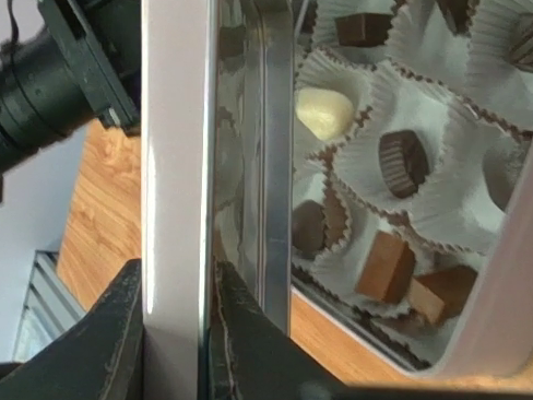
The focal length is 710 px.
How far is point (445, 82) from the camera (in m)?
0.33
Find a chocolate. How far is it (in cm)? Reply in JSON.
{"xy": [405, 166], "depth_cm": 33.1}
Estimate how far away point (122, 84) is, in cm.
34.0
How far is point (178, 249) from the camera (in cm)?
10.7
